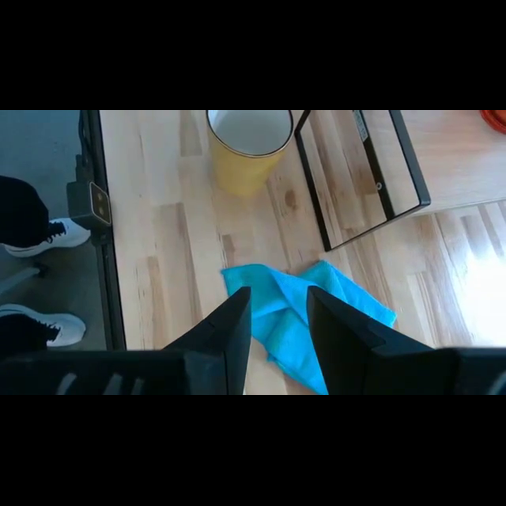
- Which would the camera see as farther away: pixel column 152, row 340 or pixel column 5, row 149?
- Pixel column 5, row 149
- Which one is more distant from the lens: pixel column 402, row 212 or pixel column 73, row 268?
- Pixel column 73, row 268
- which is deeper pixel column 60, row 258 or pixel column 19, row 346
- Pixel column 60, row 258
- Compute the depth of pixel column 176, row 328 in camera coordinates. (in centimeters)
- Around 32.8 centimetres
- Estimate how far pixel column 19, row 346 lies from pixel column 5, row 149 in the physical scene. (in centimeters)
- Around 95.4 centimetres
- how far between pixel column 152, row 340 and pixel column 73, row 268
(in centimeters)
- Around 103.1 centimetres
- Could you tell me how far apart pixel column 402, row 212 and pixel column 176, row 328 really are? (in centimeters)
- Around 28.8 centimetres
